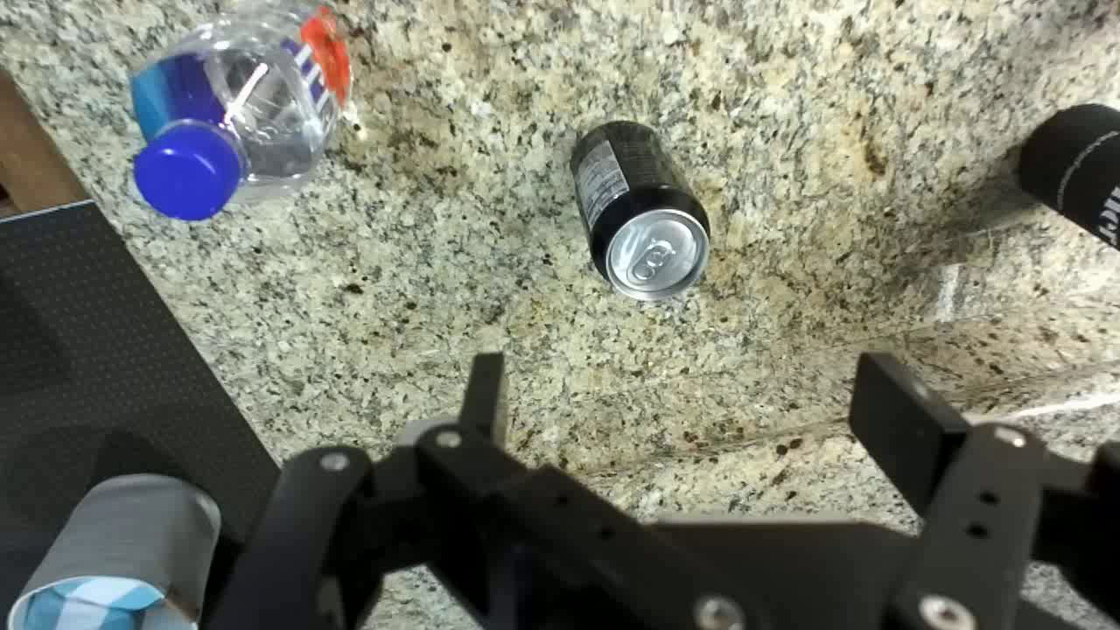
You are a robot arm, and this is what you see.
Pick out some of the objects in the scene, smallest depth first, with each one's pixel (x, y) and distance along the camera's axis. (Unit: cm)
clear plastic bottle: [244, 108], 25.7 cm
black cylindrical container: [647, 231], 32.4 cm
black cylindrical container: [1071, 163], 41.7 cm
black mat: [99, 381], 154.1 cm
gray cup: [136, 552], 156.7 cm

